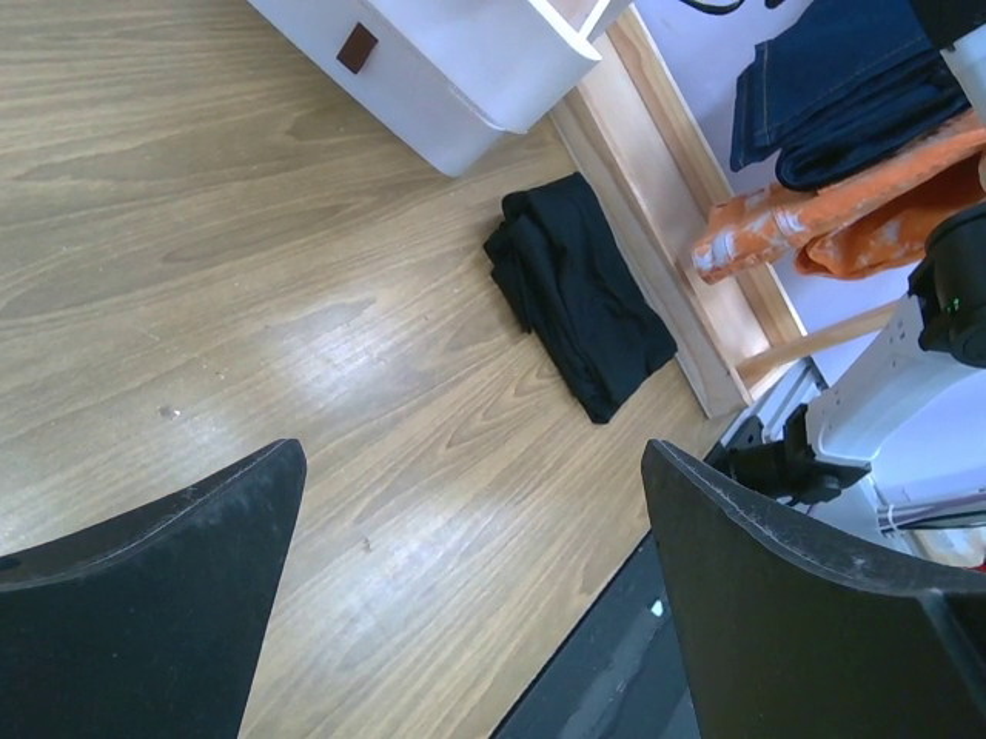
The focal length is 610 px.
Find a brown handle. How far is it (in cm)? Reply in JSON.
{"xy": [358, 46], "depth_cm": 49.4}
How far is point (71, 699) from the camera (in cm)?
7.0
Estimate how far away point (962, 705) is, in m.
0.05
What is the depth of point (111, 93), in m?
0.41
